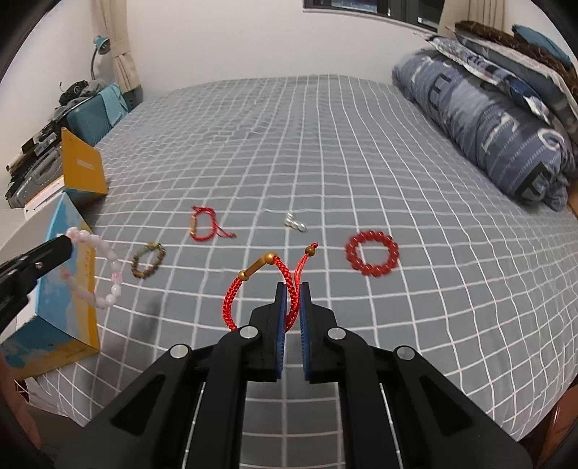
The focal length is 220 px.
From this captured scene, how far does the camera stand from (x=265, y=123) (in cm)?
61.9

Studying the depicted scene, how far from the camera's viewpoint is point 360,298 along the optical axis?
0.241m

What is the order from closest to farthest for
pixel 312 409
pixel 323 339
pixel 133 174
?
pixel 323 339 → pixel 312 409 → pixel 133 174

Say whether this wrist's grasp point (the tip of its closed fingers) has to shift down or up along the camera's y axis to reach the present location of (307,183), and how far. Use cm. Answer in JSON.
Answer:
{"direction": "up", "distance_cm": 13.0}

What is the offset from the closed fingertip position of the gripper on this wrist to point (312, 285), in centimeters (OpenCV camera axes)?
(1.9, 2.3, 12.5)

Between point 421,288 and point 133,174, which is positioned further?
point 133,174

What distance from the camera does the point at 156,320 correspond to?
0.218 meters

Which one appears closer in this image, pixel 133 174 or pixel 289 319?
pixel 289 319

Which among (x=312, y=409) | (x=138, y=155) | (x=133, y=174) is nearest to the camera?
(x=312, y=409)

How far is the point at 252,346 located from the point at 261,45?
1.205 m

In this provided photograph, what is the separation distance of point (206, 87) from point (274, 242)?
3.368 ft

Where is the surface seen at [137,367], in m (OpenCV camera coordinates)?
(-0.185, 0.155, 0.177)

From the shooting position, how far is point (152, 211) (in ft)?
1.134

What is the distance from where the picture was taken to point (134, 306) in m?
0.226

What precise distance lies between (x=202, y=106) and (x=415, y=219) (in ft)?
2.927

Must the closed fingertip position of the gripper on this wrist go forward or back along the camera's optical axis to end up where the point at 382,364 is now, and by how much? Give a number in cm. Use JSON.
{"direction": "back", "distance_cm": 6.4}

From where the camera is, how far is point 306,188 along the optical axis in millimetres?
383

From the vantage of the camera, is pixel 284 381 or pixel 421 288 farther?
pixel 421 288

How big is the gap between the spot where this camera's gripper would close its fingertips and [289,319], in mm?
16

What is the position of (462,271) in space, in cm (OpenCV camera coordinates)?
(24.3, 5.3, 25.5)

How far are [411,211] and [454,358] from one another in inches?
9.60

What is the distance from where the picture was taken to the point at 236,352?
0.066 m

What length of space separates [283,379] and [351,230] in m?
0.214

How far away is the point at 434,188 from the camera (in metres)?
0.390

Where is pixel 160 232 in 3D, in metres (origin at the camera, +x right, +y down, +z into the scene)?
(-0.215, -0.003, 0.309)

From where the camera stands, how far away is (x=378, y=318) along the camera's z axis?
224 millimetres

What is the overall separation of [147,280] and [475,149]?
2.744ft
